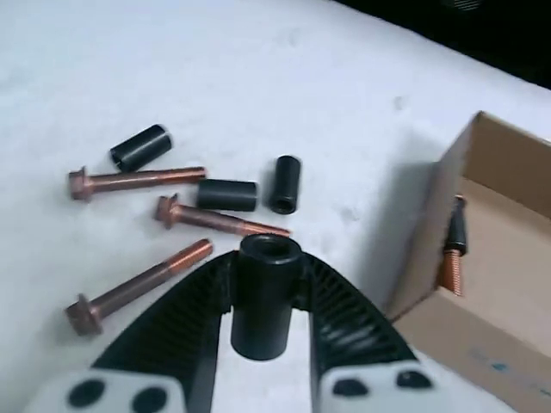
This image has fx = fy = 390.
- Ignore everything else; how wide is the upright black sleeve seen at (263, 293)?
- 19 mm
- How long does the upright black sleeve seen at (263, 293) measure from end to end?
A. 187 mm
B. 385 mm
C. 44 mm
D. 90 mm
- C
